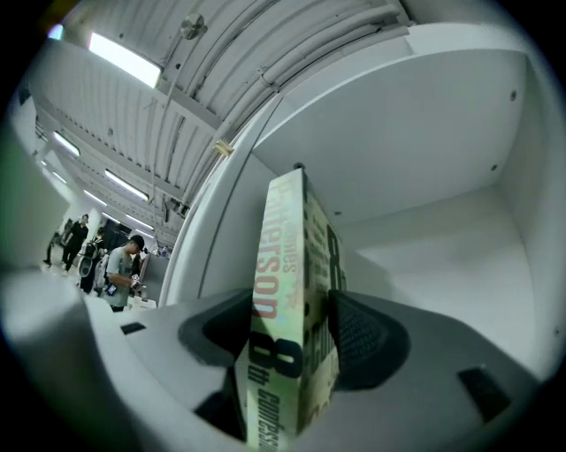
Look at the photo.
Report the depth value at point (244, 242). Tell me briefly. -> The camera is separated from point (244, 242) by 11.6 centimeters.
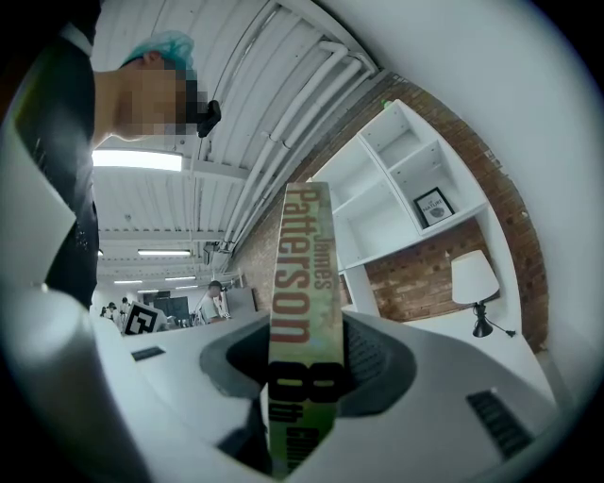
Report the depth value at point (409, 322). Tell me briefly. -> The camera is separated from point (409, 322) by 68.7 centimeters.
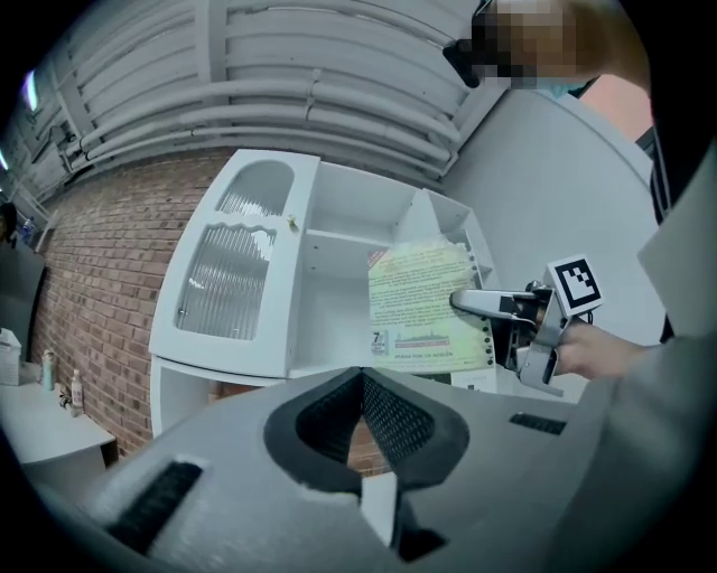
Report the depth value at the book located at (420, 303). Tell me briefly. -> The camera is separated from the book located at (420, 303) by 23.9 centimeters.
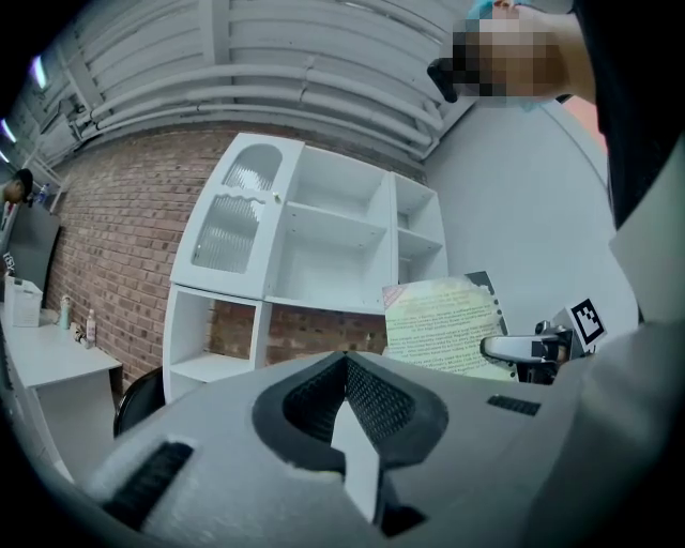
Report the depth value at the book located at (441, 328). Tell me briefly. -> The camera is separated from the book located at (441, 328) by 19.1 centimeters.
